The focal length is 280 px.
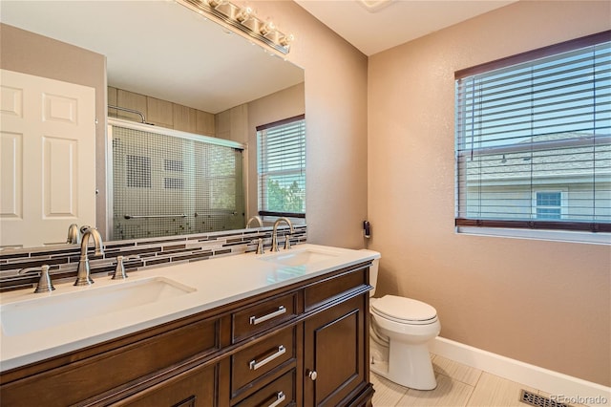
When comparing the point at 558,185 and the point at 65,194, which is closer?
the point at 65,194

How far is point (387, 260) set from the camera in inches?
95.0

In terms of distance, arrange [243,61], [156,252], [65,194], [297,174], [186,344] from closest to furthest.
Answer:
[186,344] < [65,194] < [156,252] < [243,61] < [297,174]

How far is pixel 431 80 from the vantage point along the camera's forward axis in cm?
214

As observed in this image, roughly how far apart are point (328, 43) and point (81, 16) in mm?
1547

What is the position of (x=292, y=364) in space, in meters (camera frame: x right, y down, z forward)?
(-0.05, 0.63, 1.10)

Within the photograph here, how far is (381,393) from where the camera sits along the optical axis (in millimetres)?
1731

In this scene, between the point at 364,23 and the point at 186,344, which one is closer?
the point at 186,344

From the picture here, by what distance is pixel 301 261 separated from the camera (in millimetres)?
1730

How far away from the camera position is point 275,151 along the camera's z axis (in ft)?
5.91

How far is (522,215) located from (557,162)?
367mm

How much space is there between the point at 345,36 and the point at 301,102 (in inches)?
30.5

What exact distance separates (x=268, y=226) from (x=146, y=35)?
1.12 m

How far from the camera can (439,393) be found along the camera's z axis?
1711mm

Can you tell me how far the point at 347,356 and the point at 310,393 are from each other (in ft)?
0.96

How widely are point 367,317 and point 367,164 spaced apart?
4.52 ft

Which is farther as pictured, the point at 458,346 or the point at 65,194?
the point at 458,346

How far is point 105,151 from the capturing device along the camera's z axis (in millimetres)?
1112

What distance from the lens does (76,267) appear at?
1.04 m

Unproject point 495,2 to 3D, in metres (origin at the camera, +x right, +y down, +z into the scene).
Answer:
(1.23, -1.30, 1.83)

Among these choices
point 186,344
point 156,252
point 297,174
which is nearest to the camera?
point 186,344

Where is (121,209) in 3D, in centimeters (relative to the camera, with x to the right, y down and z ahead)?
(-76, 3, 117)

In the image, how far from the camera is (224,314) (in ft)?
2.85
